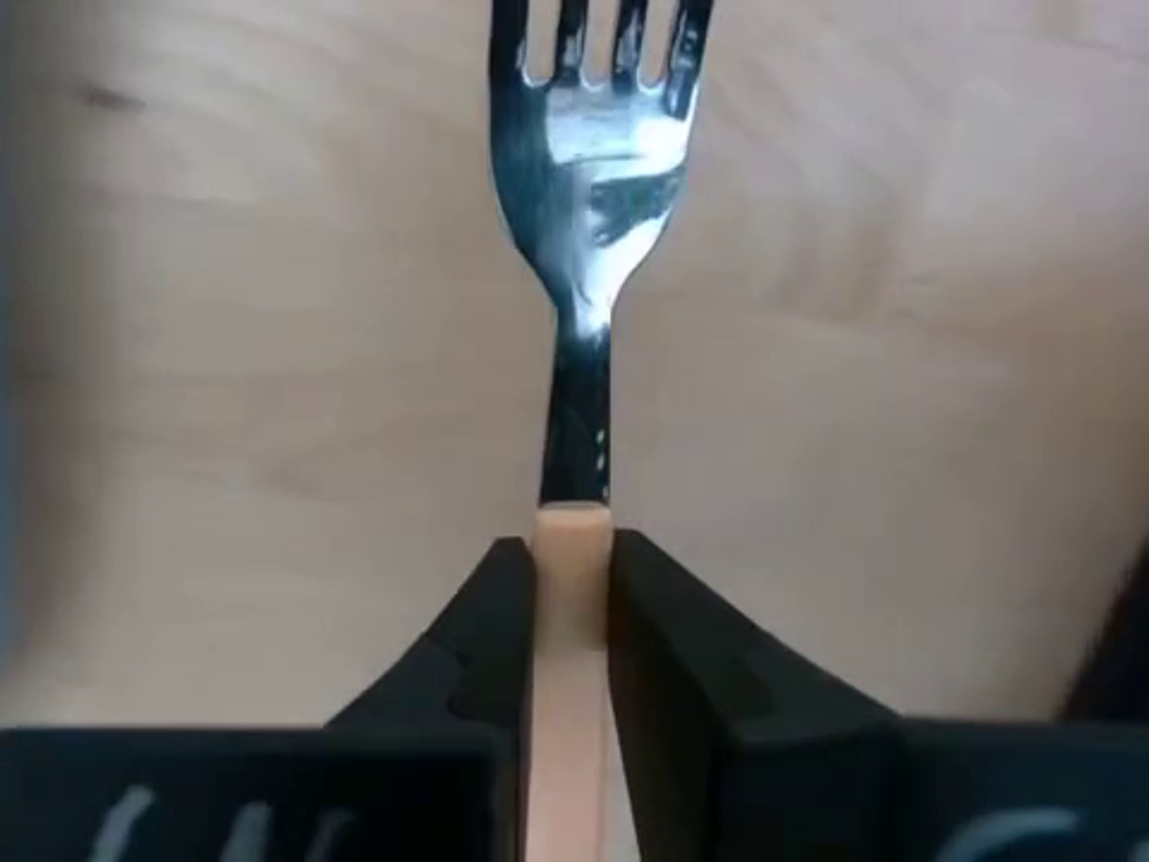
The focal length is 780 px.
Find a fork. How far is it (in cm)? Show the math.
Position in the image: (590, 135)
Edge pixels: (600, 82), (600, 501)
Apparent span = 501 - 82 = 419 px
Real span ≈ 5.5 cm
Distance = focal length * real span / apparent span = 780 * 5.5 / 419 = 10.2 cm
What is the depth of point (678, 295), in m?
0.124
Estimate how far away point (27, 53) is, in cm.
11.2
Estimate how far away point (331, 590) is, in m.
0.141
